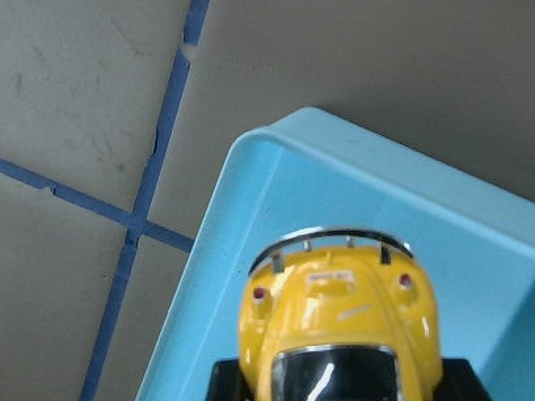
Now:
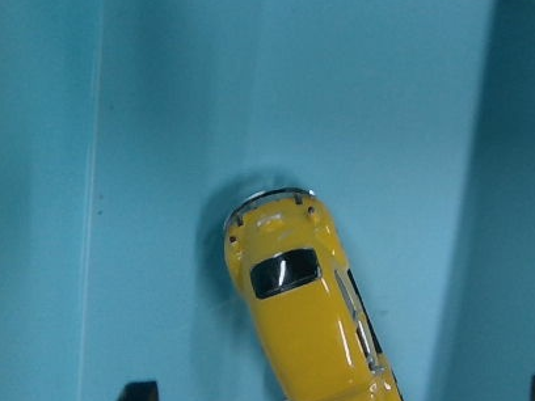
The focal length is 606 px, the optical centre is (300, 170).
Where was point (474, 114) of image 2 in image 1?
[526, 298]
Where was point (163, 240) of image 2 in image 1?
hidden
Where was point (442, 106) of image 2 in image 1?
[505, 285]
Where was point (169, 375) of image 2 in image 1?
hidden
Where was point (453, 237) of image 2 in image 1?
[481, 371]
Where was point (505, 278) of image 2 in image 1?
out of view
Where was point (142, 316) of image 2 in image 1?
hidden
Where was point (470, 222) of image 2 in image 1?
[497, 366]
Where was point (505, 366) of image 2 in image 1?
out of view
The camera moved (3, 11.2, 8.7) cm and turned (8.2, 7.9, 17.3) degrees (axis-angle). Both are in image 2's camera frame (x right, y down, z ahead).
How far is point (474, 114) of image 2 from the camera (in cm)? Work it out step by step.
In image 1: (526, 298)
Lens distortion: small
Corrected for the turn = (526, 298) rotated by (-8.2, -7.9, -17.3) degrees = (481, 322)
Shift in y = 322 − 114 = 208 px
Pixels from centre = 322 − 170 = 152 px
Depth = (focal length × move down − pixels from centre × move ahead) ÷ shift = (606 × 11.2 − 152 × 8.7) ÷ 208 = (6787.2 − 1322.4) ÷ 208 = 5464.8 ÷ 208 = 26.3 cm
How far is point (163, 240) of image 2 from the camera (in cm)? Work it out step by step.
In image 1: hidden, so can't triangulate
Depth ≈ 26.9 cm
